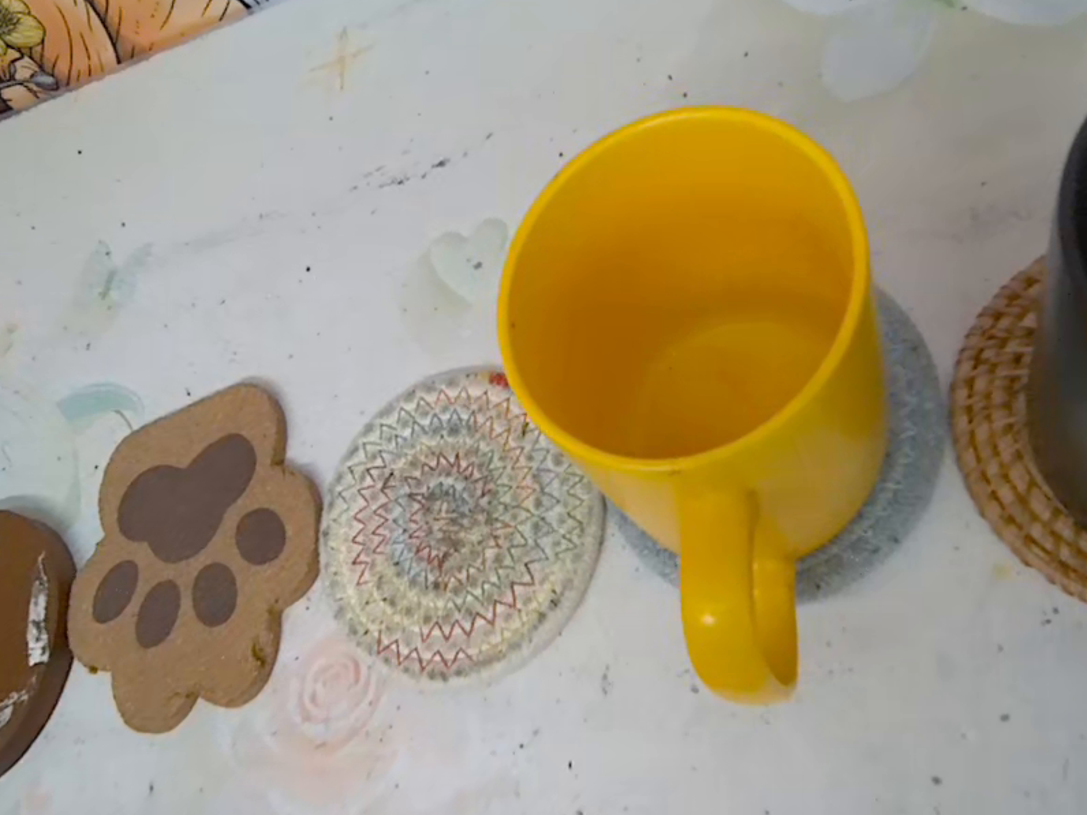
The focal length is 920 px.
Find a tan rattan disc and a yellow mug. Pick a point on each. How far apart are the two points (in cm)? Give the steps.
Tan rattan disc: pixel (1059, 549), depth ≈ 23.9 cm
Yellow mug: pixel (712, 213), depth ≈ 23.6 cm
Gap in the image plane ≈ 12.2 cm
Depth gap = 23.9 - 23.6 = 0.3 cm
Total distance = sqrt(gap in the image plane^2 + depth gap^2) = sqrt(12.2^2 + 0.3^2) = 12.2 cm
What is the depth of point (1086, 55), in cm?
28.6
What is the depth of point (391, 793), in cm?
29.5
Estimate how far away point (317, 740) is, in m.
0.312
